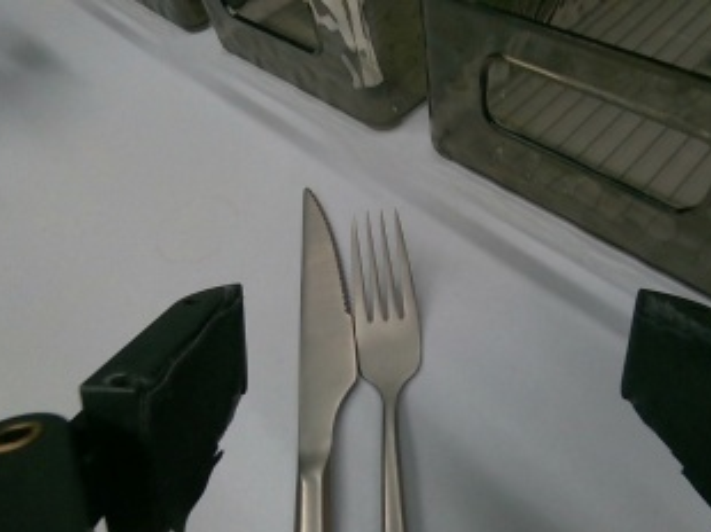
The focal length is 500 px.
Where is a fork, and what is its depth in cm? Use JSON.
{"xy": [384, 308], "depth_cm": 18.9}
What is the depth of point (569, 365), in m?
0.165
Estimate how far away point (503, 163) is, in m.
0.198
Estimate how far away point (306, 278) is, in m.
0.203
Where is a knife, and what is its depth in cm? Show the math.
Position in the image: (329, 365)
Edge pixels: (301, 370), (356, 371)
Apparent size = sqrt((356 - 301)^2 + (371 - 370)^2) = 55 px
Real size: about 2.0 cm
Distance from the camera = focal length * real size / apparent size = 500 * 2.0 / 55 = 18.2 cm
